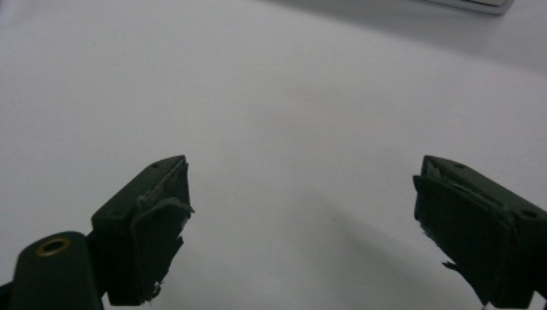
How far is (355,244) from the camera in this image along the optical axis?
0.440ft

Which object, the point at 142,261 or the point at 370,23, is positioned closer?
the point at 142,261

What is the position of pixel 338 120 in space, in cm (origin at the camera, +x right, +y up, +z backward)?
(3.8, 2.0, -17.0)

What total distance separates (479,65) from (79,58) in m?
0.29

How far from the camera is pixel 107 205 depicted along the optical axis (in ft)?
0.22

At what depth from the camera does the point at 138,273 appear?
0.07 meters

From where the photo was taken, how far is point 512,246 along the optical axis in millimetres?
64

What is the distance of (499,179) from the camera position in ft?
0.46

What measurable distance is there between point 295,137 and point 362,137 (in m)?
0.04

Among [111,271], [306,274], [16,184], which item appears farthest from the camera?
[16,184]

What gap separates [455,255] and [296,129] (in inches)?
4.18

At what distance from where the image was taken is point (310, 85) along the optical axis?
0.19 metres

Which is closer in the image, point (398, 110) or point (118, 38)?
point (398, 110)

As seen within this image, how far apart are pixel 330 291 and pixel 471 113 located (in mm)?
123

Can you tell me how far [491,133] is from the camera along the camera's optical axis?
151mm

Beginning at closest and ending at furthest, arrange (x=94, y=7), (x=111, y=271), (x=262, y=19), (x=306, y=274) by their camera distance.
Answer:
1. (x=111, y=271)
2. (x=306, y=274)
3. (x=262, y=19)
4. (x=94, y=7)

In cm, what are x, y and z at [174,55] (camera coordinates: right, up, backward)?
(-7.4, 7.5, -22.0)

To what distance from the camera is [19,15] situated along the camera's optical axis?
282mm

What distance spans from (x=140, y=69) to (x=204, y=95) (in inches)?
2.50

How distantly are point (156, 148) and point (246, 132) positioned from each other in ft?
0.18

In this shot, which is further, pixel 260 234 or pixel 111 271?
pixel 260 234

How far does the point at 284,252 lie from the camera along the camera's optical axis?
0.450ft

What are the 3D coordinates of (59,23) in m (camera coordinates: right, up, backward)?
(-0.195, 0.120, -0.265)
